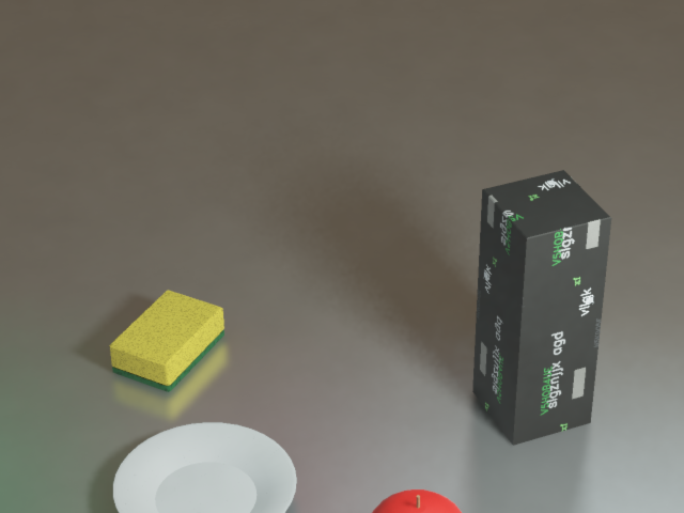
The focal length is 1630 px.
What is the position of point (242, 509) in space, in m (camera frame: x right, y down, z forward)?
(-0.076, 0.193, 1.249)

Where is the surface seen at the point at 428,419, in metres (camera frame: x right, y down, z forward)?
(0.070, 0.133, 1.339)

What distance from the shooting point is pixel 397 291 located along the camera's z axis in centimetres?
148.4

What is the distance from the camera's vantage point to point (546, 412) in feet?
4.28

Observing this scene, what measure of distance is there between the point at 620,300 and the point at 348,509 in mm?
360

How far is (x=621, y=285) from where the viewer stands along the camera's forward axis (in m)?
1.49

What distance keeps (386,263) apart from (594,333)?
293 mm

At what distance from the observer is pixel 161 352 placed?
1.36 meters

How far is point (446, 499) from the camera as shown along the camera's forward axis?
3.832 feet

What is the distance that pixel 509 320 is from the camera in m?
1.26

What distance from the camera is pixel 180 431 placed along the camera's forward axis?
130.3cm

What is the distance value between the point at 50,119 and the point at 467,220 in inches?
18.81

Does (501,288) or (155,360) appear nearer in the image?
(501,288)

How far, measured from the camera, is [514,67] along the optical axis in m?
1.83

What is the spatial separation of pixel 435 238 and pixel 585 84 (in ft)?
1.13

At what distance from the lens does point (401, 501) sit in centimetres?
115.9

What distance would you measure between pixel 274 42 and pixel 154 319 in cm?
57.3

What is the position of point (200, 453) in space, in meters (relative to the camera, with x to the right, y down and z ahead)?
(-0.112, 0.157, 1.296)

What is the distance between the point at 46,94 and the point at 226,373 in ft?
1.76
